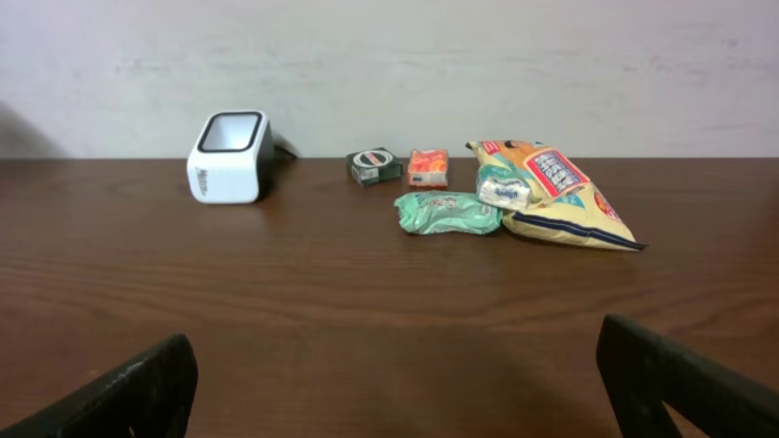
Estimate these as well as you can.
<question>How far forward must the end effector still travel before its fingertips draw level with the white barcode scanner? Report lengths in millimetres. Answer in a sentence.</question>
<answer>Ignoring sideways offset, the white barcode scanner is ahead of the fingertips along the tool axis by 386 millimeters.</answer>
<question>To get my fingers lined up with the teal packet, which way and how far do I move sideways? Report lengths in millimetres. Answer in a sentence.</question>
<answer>In the left-right direction, the teal packet is displaced from the claw by 50 millimeters right.</answer>
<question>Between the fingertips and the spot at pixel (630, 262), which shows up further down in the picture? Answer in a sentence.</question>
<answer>In the picture, the fingertips appear further down.</answer>
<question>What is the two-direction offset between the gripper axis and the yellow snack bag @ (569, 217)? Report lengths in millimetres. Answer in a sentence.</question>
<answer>The alignment correction needed for the yellow snack bag @ (569, 217) in the end effector's frame is 172 millimeters right and 84 millimeters down.</answer>
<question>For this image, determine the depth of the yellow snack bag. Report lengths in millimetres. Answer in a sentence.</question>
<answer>Measured from the camera, the yellow snack bag is 374 millimeters away.</answer>
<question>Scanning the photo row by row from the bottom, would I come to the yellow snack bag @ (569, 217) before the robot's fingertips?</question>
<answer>No.</answer>
